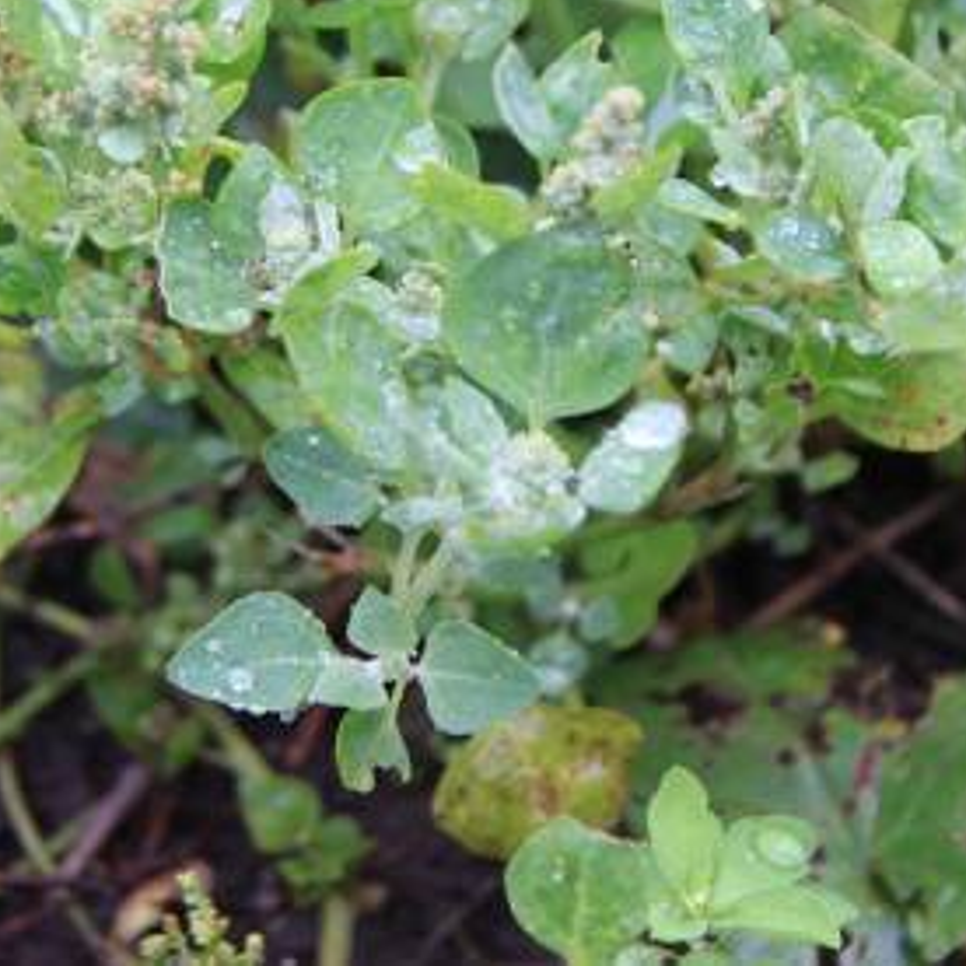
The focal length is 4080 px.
In this image, the depth of the rounded leaf @ (537, 775) is roughly 47 cm.
The depth of the spot at pixel (404, 327) is 42 cm.
The z-distance from the camera to the spot at pixel (838, 372) is 43 cm.
